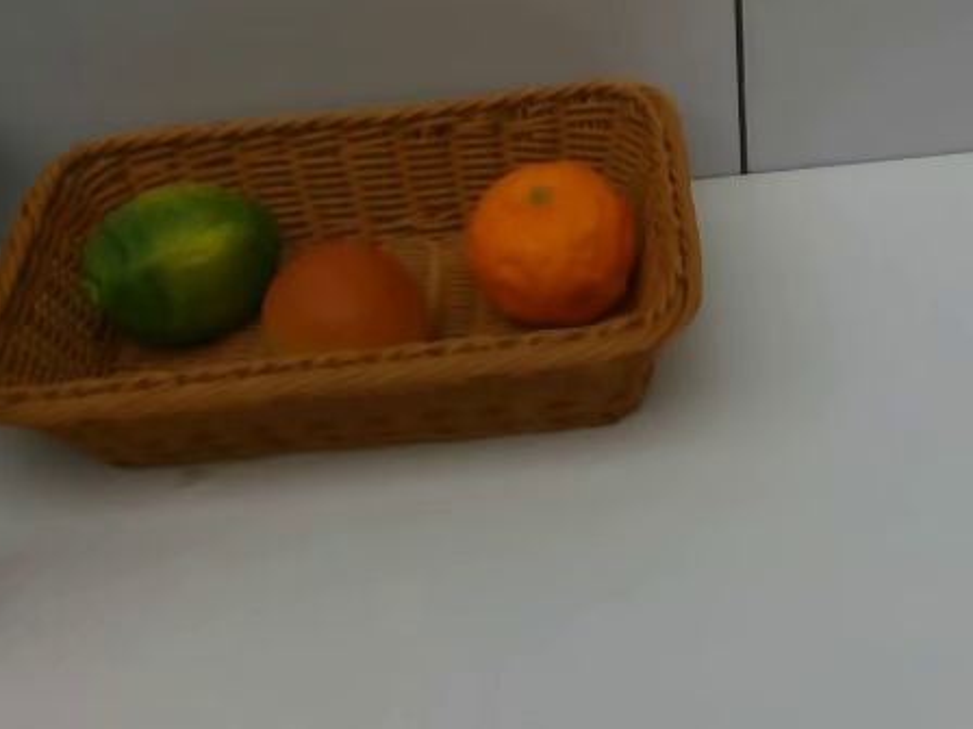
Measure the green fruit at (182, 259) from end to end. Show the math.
Physical span: about 7.0 cm
Endpoints: (182, 185), (182, 346)
Apparent span = 346 - 185 = 161 px
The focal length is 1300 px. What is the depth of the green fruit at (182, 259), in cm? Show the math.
Distance = focal length * physical span / apparent span = 1300 * 7.0 / 161 = 56.5 cm
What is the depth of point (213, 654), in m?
0.500
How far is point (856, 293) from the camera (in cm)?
63.0
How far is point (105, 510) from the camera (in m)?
0.562
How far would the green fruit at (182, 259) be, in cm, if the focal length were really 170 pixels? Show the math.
Distance = focal length * physical span / apparent span = 170 * 7.0 / 161 = 7.4 cm
